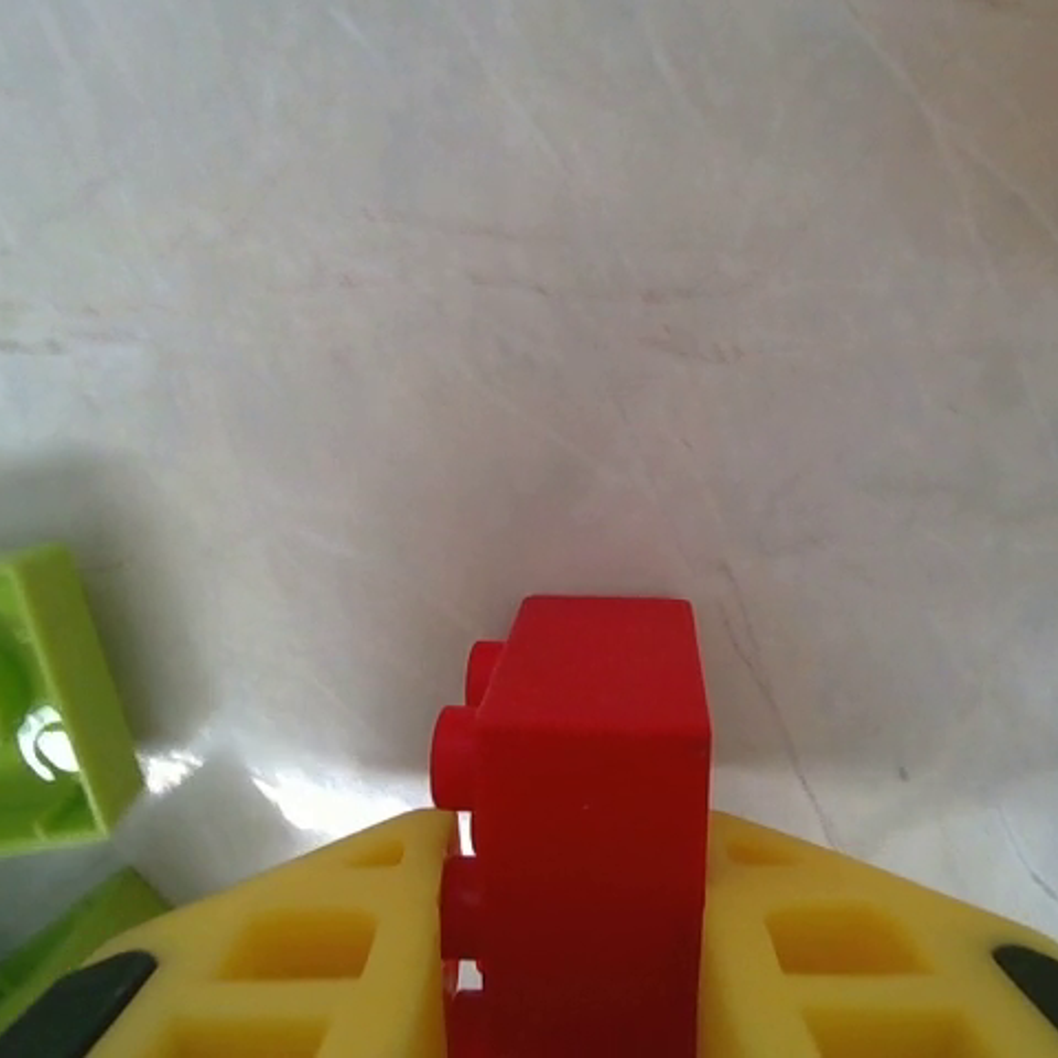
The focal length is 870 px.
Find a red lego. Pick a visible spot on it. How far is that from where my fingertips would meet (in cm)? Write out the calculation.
Where the fingertips would meet: at (567, 858), depth ≈ 9.3 cm
Red lego: at (576, 748), depth ≈ 6.8 cm
Ahead = object depth − fingertip depth = 6.8 − 9.3 = -2.5 cm
Right of the fingertips ≈ 0.0 cm
Down from the fingertips ≈ -1.8 cm
Distance = √(ahead² + right² + down²) = √((-2.5)² + 0.0² + (-1.8)²) = 3.1 cm
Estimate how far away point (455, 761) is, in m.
0.076
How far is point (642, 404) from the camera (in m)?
0.094
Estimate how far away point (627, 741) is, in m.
0.068
